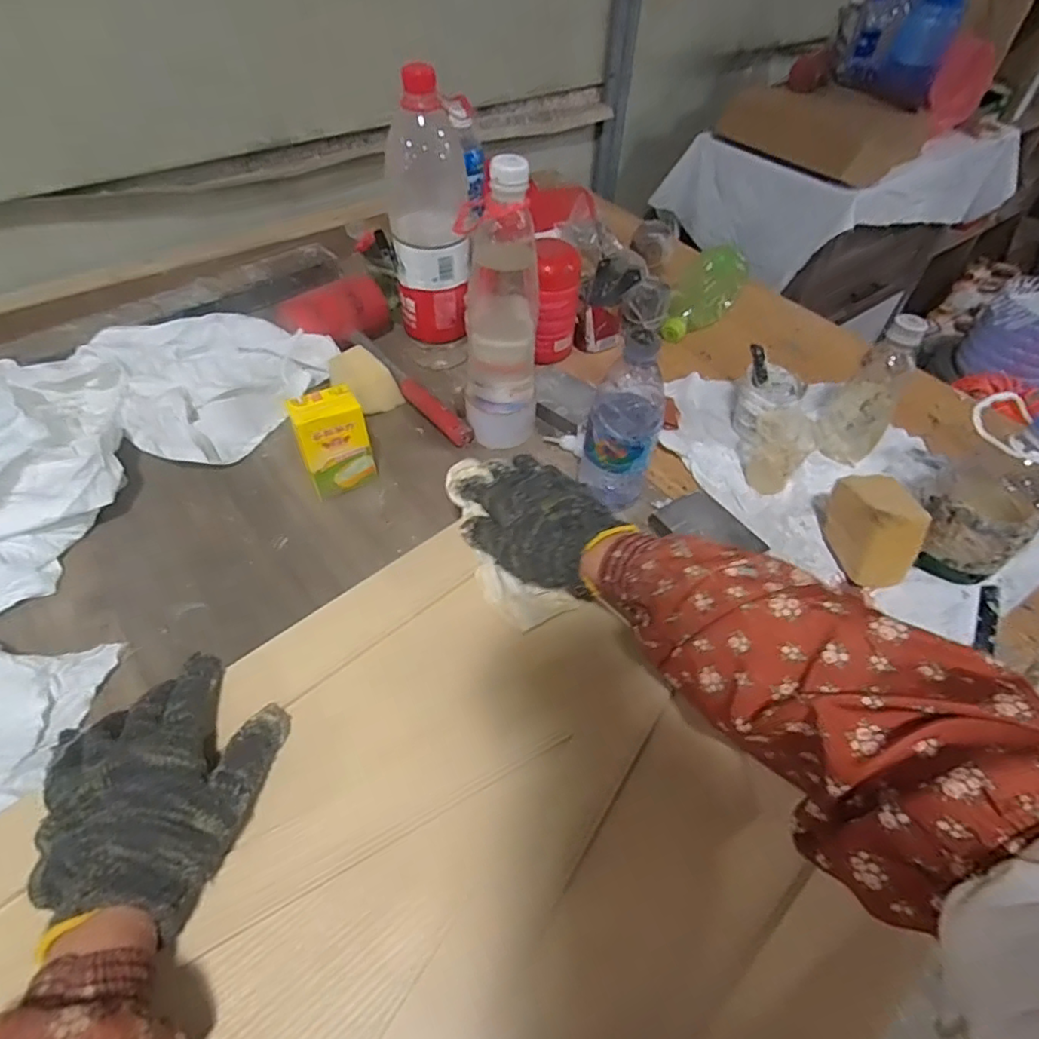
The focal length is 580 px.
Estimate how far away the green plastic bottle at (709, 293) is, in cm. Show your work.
Edges: (736, 249), (670, 343)
True size ≈ 16.9 cm
Apparent size = √((736 − 670)² + (343 − 249)²) = 115 px
Depth = focal length × true size / apparent size = 580 × 16.9 / 115 = 85.2 cm
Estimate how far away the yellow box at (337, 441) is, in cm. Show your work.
Edges: (317, 389), (351, 489)
True size ≈ 10.7 cm
Apparent size = √((351 − 317)² + (489 − 389)²) = 106 px
Depth = focal length × true size / apparent size = 580 × 10.7 / 106 = 58.5 cm
